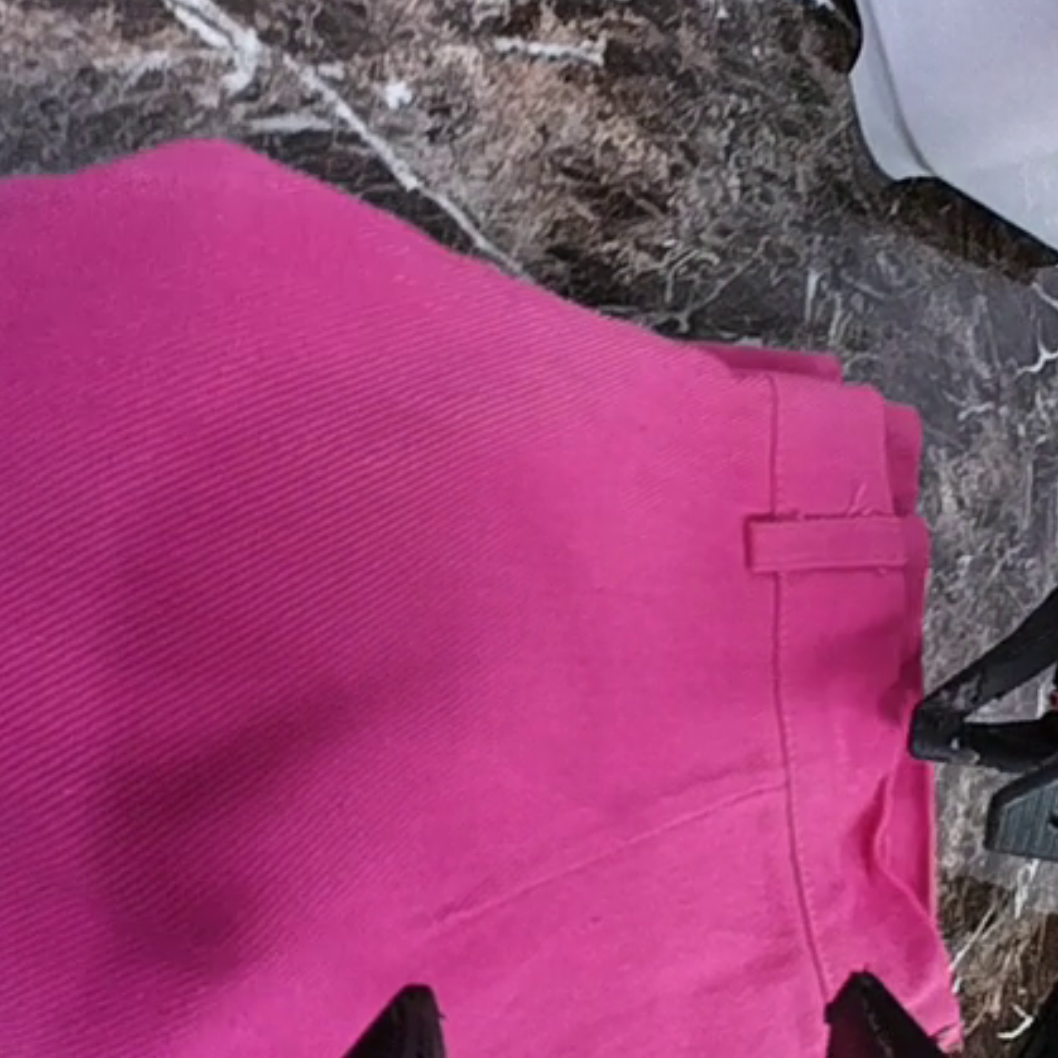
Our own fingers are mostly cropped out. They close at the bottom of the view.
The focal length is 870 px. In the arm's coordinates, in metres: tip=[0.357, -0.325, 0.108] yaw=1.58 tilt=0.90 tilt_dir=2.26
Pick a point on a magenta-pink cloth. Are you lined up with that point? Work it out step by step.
Magenta-pink cloth: pixel (380, 619)
Spot straight below the gripper: (404, 914)
Gap right in the image ≈ -0.006 m
Gap up in the image ≈ 0.049 m
Image right, in the arm's axes = (cos(yaw), sin(yaw)) = (cos(1.58), sin(1.58)) = (-0.009, 1.000)
Image up, in the arm's axes = (-sin(yaw), cos(yaw)) = (-1.000, -0.009)
Move = gap right × image right + gap up × image up = -0.006 × (-0.009, 1.000) + 0.049 × (-1.000, -0.009) = (-0.049, -0.006) m
Goal = tip + move = (0.357, -0.325) + (-0.049, -0.006) = (0.308, -0.331) m
Distance to move = √((-0.049)² + (-0.006)²) = 0.049 m
Lined up (within 0.02 m)? 0.049 ≥ 0.02, so no
